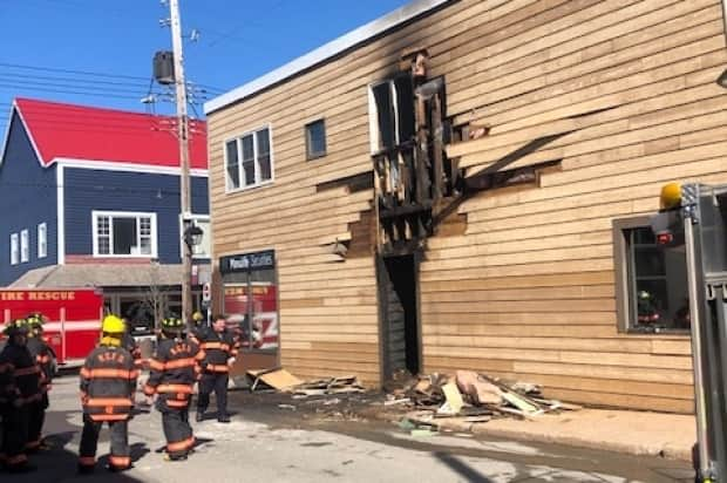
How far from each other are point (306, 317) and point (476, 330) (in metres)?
5.33

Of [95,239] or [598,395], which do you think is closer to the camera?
[598,395]

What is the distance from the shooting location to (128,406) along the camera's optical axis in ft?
30.3

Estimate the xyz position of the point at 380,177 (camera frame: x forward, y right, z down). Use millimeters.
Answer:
(15977, 328, -1233)

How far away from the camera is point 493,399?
475 inches

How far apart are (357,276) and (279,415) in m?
3.80

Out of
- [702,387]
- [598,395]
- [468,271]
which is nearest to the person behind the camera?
[702,387]

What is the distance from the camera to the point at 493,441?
10492mm

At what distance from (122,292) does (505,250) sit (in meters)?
22.2

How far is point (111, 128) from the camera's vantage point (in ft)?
122

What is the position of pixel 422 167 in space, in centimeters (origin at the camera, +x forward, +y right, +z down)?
(1484, 106, -133)

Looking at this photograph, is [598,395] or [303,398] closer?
[598,395]

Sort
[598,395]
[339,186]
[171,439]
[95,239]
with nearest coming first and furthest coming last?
1. [171,439]
2. [598,395]
3. [339,186]
4. [95,239]

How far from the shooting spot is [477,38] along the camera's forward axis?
13.7 m

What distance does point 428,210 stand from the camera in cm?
1484

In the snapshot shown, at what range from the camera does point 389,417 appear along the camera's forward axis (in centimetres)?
1256

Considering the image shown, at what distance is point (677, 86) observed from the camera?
10844 mm

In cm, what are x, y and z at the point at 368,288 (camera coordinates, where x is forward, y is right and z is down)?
(1627, 10, 93)

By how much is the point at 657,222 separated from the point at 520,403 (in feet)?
26.9

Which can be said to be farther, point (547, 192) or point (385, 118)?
point (385, 118)

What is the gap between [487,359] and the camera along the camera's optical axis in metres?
13.5

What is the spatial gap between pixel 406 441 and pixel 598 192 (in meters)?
4.42

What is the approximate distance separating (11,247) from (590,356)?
32.1 metres
